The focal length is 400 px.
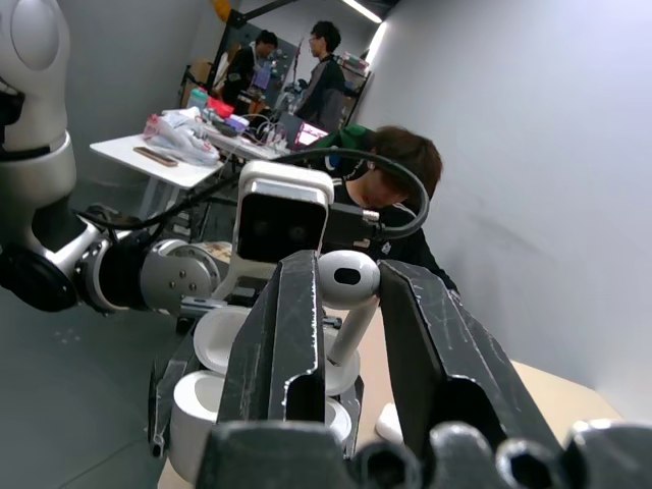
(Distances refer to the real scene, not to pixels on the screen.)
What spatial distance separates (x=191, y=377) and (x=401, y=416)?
91mm

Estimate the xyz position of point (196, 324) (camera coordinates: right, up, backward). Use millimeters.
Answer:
(-59, -38, -189)

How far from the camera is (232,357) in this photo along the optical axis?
6.4 centimetres

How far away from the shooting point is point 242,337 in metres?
0.067

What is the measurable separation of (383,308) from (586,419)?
800 millimetres

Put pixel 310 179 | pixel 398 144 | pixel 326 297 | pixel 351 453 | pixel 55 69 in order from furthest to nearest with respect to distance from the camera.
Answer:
pixel 398 144 > pixel 55 69 > pixel 310 179 > pixel 351 453 > pixel 326 297

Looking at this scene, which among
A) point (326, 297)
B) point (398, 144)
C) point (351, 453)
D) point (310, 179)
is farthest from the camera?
point (398, 144)

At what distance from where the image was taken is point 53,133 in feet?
0.900

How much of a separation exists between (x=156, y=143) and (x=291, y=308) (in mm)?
1726

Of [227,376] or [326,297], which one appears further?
[326,297]

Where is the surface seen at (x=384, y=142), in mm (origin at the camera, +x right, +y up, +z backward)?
(173, 277, -1089)

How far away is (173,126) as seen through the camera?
1.609m

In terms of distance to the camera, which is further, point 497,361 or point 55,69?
point 55,69

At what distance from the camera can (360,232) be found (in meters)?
0.209

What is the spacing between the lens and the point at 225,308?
18.3 centimetres

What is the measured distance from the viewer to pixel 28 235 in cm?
29.1

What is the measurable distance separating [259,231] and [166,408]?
0.087 meters

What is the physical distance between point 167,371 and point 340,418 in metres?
0.066

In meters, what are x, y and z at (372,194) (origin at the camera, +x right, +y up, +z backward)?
(0.141, 0.137, -1.100)

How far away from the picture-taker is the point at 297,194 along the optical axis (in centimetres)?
18.5

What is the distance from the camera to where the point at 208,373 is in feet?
0.481

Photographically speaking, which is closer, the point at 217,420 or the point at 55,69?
the point at 217,420

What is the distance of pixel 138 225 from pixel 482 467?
313 mm
